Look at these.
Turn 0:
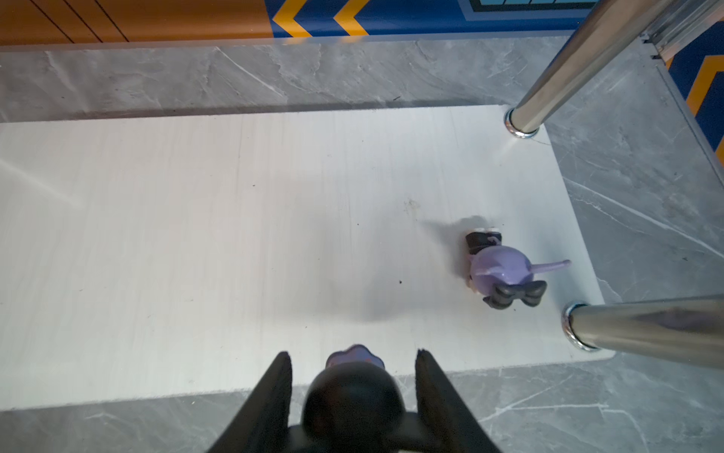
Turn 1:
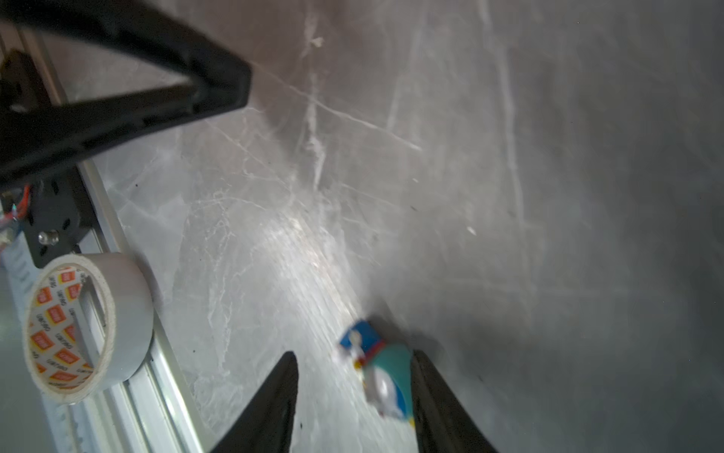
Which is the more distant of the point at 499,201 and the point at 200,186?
The point at 200,186 is deeper.

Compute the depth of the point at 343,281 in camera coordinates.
5.6 inches.

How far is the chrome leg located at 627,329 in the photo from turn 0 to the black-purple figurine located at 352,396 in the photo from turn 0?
I'd say 6.5 inches.

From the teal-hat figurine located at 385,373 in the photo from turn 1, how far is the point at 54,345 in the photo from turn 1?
Just about 10.0 inches.

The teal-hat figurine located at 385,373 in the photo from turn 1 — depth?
That's 4.3 inches.

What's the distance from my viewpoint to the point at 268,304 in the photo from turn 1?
I'd say 6.1 inches.

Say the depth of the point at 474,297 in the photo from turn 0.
I'd estimate 7.1 inches.

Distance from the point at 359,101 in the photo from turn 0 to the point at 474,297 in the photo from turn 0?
They're about 9.5 inches apart.

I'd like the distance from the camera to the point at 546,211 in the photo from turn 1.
I'd say 4.6 inches.

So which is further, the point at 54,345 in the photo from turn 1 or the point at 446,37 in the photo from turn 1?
It would be the point at 54,345 in the photo from turn 1.

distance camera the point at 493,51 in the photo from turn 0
Roughly 13.5 inches.

